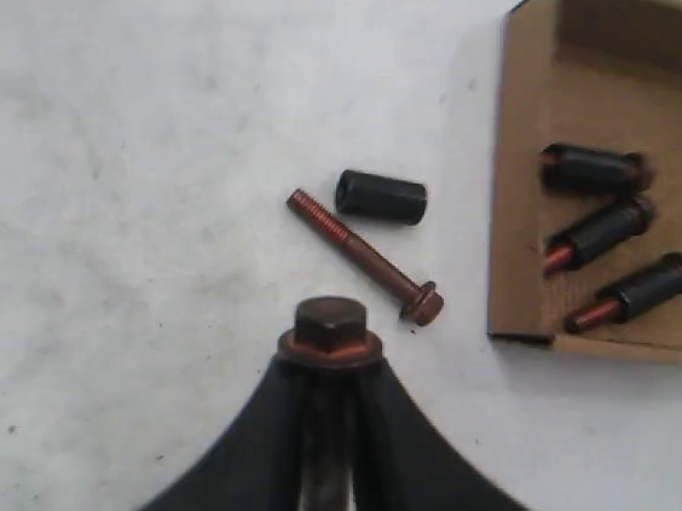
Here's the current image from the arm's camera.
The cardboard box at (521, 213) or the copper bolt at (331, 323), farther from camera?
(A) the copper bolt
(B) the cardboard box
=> (B)
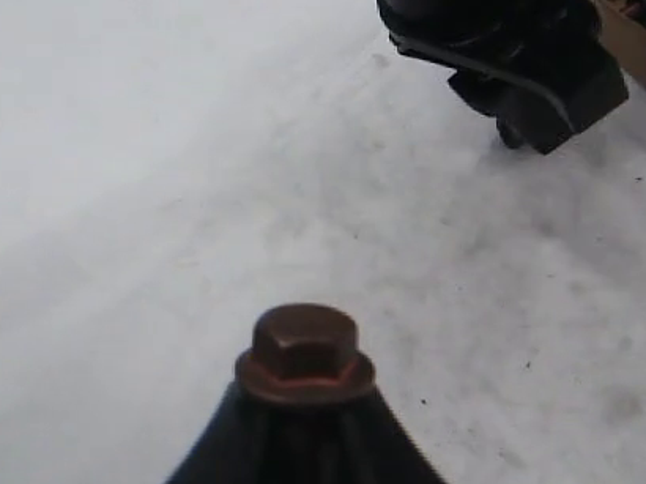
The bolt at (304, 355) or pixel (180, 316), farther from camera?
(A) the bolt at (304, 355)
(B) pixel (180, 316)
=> (B)
